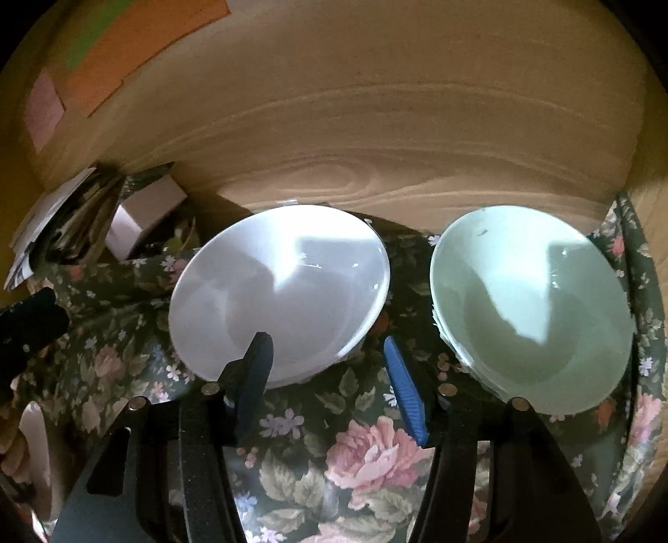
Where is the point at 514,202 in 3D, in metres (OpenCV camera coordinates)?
(0.153, -0.061, 0.165)

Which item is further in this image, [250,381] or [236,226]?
[236,226]

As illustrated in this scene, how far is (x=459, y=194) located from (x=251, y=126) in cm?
16.7

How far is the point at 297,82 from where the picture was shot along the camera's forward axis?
0.131 m

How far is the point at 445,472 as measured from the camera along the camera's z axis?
0.041 meters

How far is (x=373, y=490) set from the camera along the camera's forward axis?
104mm

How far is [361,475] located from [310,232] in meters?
0.168

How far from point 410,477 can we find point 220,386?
0.374 ft

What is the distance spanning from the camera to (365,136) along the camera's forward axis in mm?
158

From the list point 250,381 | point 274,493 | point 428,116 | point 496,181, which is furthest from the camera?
point 496,181

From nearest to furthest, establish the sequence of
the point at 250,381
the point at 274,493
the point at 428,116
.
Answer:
the point at 250,381
the point at 274,493
the point at 428,116

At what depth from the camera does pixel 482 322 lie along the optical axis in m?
0.151

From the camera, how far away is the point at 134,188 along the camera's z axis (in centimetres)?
16.7

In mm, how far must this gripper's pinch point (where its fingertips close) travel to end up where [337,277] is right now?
66

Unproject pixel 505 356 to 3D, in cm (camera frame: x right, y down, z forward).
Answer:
(11.5, 5.2, 13.1)

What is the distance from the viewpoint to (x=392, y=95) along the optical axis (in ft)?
0.422

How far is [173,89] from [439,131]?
0.200 m

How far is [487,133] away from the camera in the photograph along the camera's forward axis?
130mm

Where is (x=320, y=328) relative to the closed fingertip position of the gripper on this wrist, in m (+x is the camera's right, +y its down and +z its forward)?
(-0.006, -0.001, 0.043)

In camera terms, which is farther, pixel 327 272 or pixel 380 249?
pixel 327 272

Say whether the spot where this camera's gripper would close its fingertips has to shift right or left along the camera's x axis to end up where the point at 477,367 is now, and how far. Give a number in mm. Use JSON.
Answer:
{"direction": "right", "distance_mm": 64}

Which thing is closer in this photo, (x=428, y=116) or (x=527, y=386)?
(x=527, y=386)

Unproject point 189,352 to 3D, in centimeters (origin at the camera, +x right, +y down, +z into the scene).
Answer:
(-7.9, 4.4, 12.8)

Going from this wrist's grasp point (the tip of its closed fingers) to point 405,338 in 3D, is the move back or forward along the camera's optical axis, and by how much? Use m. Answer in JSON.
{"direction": "forward", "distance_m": 0.030}

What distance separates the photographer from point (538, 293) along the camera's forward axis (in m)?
0.146

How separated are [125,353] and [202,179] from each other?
7.48 inches

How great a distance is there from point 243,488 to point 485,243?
0.229m
